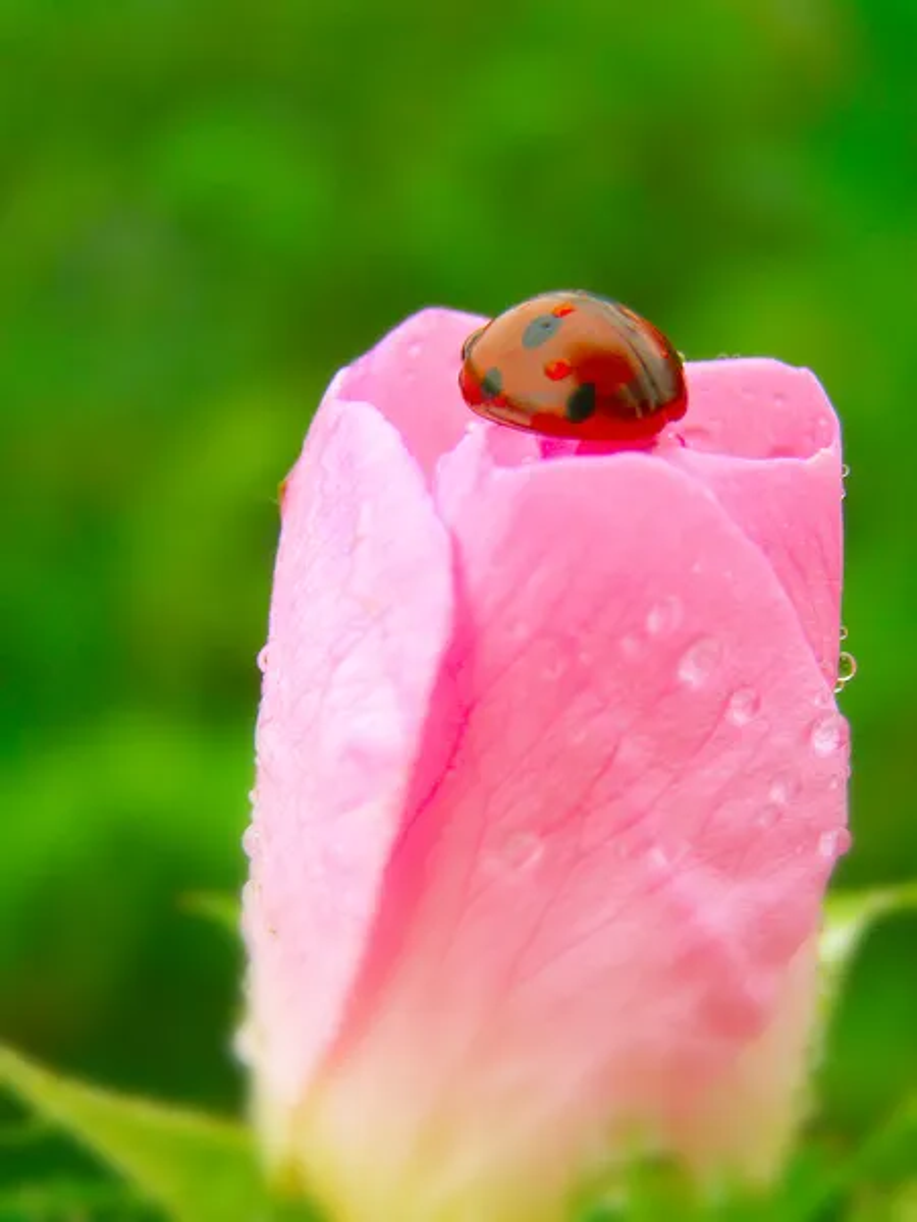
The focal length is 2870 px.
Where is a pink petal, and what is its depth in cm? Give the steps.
Position in the image: (587, 840)
Endpoints: (471, 1212), (691, 479)
Size in the image = √((691 - 471)² + (1212 - 479)²) = 765 px
Actual size ≈ 2.3 cm
Depth = focal length · actual size / size in the image = 2870 · 2.3 / 765 = 8.6 cm
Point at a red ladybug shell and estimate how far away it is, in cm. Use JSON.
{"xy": [573, 369], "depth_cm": 8.7}
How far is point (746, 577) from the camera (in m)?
0.082
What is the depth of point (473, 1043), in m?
0.088
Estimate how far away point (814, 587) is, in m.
0.086
